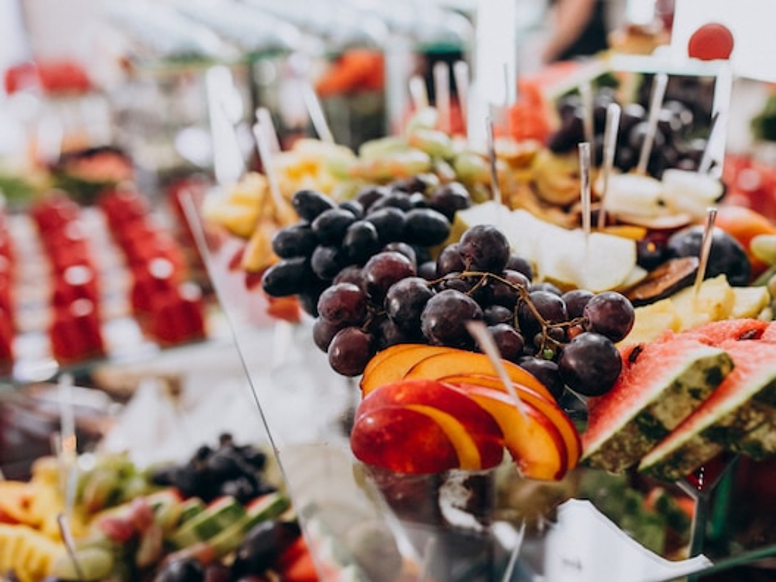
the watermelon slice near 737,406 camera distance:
46 cm.
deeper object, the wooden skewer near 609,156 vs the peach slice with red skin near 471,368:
The wooden skewer.
